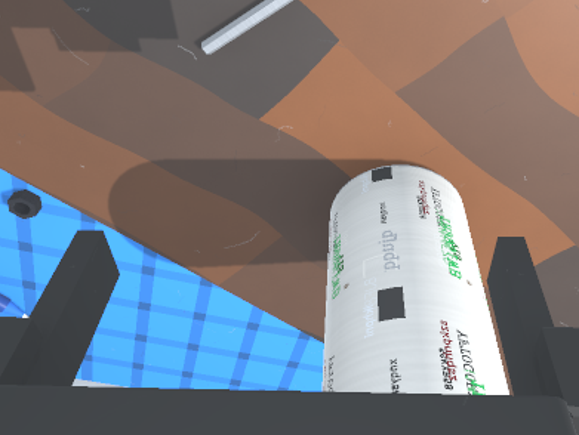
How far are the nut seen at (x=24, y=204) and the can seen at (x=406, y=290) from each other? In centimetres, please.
approximately 20.3 centimetres
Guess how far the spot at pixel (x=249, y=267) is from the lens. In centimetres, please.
approximately 30.9 centimetres
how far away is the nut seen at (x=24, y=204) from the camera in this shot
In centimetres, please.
approximately 29.2 centimetres
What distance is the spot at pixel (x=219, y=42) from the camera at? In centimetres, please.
approximately 21.3 centimetres
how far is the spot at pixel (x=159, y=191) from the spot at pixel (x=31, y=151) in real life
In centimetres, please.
approximately 6.0 centimetres
